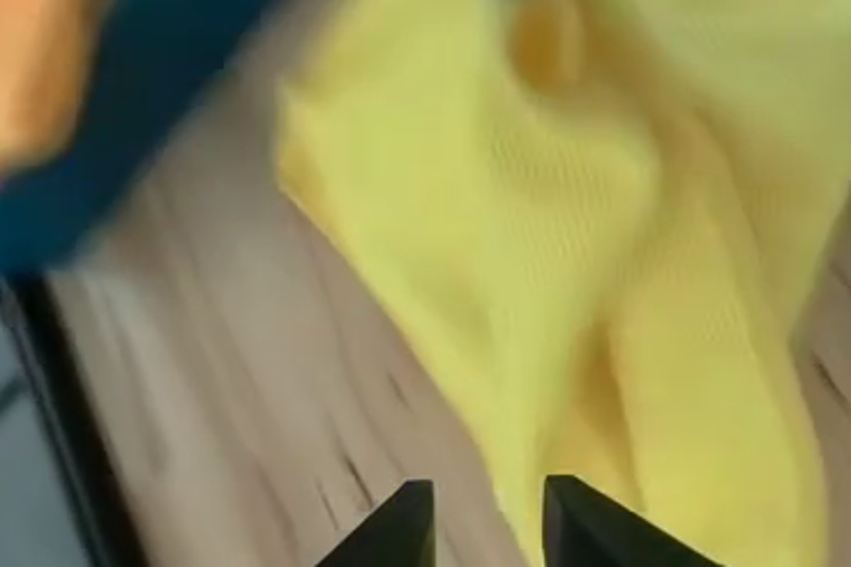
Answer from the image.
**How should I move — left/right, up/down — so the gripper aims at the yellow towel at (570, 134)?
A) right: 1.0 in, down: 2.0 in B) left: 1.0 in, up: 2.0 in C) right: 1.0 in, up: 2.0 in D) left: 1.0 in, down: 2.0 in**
C) right: 1.0 in, up: 2.0 in

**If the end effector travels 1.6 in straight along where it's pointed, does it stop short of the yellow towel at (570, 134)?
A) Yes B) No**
A) Yes

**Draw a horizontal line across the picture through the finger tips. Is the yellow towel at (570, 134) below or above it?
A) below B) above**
B) above

